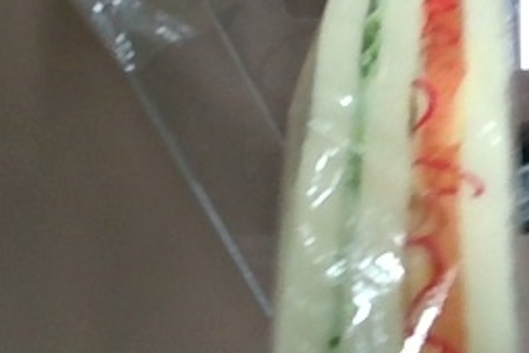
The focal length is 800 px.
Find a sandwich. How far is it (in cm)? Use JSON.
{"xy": [395, 335], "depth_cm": 16.3}
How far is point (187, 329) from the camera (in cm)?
41.6
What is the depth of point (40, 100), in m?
0.402
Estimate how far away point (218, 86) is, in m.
0.401
